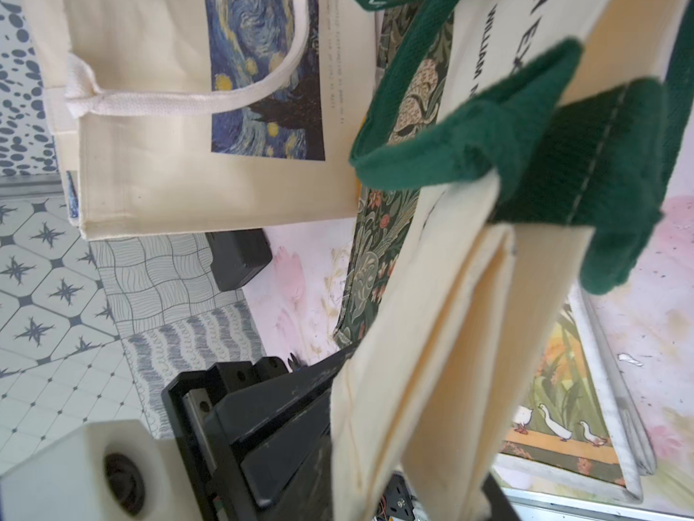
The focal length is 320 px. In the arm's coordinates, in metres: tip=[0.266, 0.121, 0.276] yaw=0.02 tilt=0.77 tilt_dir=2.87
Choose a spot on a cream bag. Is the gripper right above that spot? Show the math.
Cream bag: at (171, 167)
Going straight down, the gripper lands at: (595, 270)
Error right in the picture ≈ -0.260 m
Error up in the picture ≈ 0.078 m
Picture right, in the arm's axes = (cos(yaw), sin(yaw)) = (cos(0.02), sin(0.02)) = (1.000, 0.020)
Picture up, in the arm's axes = (-sin(yaw), cos(yaw)) = (-0.020, 1.000)
Move = error right × picture right + error up × picture up = -0.260 × (1.000, 0.020) + 0.078 × (-0.020, 1.000) = (-0.262, 0.073) m
New position = tip + move = (0.266, 0.121) + (-0.262, 0.073) = (0.004, 0.194) m
Length of the move = √((-0.262)² + 0.073²) = 0.272 m
Lined up (within 0.02 m)? 0.272 ≥ 0.02, so no
